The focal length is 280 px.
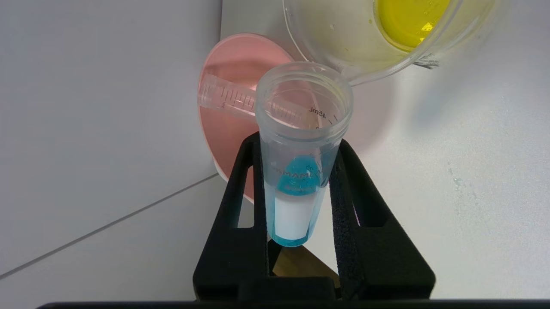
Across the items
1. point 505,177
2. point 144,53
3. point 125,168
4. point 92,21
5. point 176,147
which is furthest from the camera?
point 176,147

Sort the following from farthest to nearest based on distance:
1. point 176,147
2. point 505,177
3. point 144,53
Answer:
point 176,147 > point 144,53 > point 505,177

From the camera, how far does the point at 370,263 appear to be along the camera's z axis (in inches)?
2.66

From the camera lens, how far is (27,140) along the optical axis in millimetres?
239

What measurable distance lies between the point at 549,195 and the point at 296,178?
0.19 metres

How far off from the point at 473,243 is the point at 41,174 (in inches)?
15.25

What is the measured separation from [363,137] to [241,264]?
218 mm

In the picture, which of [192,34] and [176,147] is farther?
[176,147]

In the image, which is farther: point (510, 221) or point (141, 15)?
point (141, 15)

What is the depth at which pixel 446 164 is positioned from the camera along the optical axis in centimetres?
21.7

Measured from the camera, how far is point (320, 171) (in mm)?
107

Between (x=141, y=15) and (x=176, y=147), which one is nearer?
(x=141, y=15)

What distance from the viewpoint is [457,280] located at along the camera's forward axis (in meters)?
0.24

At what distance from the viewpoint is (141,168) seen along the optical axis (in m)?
0.34

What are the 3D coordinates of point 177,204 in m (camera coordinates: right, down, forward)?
(-0.146, 0.081, 0.426)

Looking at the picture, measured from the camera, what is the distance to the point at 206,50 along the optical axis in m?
0.33

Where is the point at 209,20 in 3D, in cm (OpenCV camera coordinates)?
(-7.2, -15.1, 31.6)

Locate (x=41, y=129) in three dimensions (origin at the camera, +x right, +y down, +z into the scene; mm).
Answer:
(-204, -20, 243)

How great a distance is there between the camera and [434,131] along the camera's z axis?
21.6cm

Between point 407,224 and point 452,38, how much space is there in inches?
6.36

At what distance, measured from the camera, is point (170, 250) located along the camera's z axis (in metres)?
0.47

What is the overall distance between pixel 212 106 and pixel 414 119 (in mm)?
173

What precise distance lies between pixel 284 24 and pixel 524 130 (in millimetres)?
210
